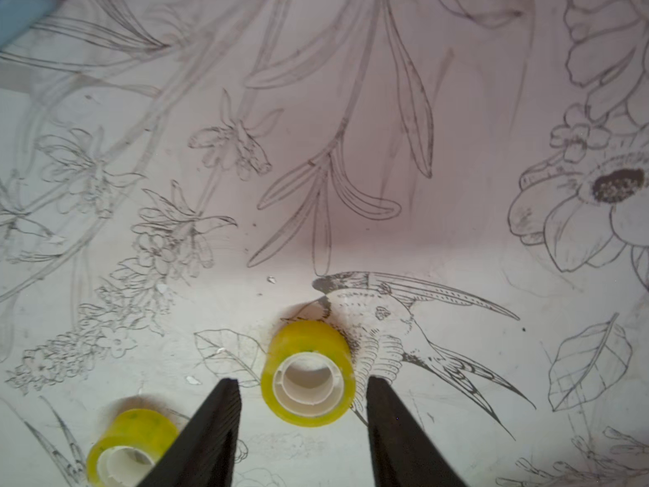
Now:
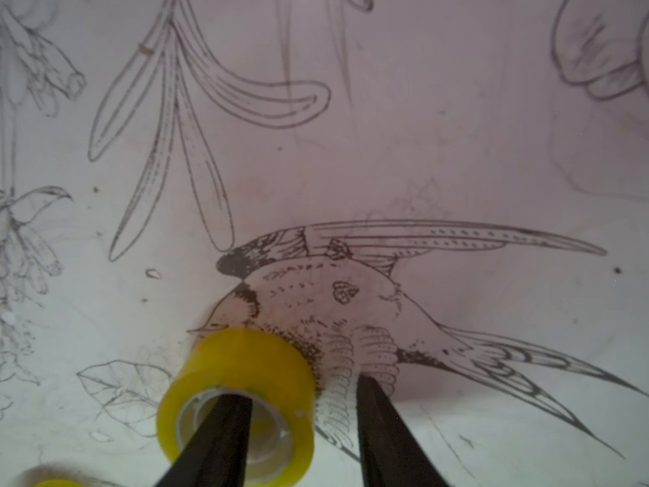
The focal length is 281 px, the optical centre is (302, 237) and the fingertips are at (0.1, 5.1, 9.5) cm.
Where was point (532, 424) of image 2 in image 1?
[469, 411]
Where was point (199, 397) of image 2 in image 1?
[294, 356]
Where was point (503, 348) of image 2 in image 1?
[461, 362]
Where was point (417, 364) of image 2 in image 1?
[412, 363]
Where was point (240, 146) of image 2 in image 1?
[346, 222]
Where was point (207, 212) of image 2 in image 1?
[317, 252]
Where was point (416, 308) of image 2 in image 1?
[419, 330]
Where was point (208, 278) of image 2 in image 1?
[304, 289]
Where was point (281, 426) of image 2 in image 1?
[336, 383]
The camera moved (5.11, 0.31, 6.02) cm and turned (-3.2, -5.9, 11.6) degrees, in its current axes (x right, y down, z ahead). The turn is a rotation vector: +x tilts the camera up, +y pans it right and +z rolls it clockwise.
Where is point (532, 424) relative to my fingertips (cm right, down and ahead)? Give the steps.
Same point in image 1: (469, 411)
Lens distortion: small, but non-square pixels can throw off triangulation
Depth by eye ~ 9.5 cm
Right of the camera ~ 7.8 cm
Down from the camera ~ 6.0 cm
From the fingertips = (right, down, depth) - fingertips = (7.8, 6.0, 9.5) - (0.1, 5.1, 9.5) = (7.7, 0.9, 0.0) cm
Between the fingers? no
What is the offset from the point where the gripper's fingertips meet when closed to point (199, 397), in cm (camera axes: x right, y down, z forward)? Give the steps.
Same point in image 1: (294, 356)
Lens distortion: small
Without the rotation = (294, 356) rotated by (3.2, 5.9, -11.6) degrees = (345, 335)
Parallax in x = 345 - 199 = 146 px
Pixels from centre = 345 - 302 = 43 px
Depth = (focal length * move right - pixels from centre * move ahead) / parallax = (281 * 5.11 - 43 * 6.02) / 146 = (1435.91 - 258.86) / 146 = 1177.05 / 146 = 8.1 cm
Right of the camera ~ -3.0 cm
Down from the camera ~ 4.3 cm
From the fingertips = (right, down, depth) - fingertips = (-3.0, 4.3, 8.1) - (0.1, 5.1, 9.5) = (-3.1, -0.8, -1.4) cm
Between the fingers? maybe
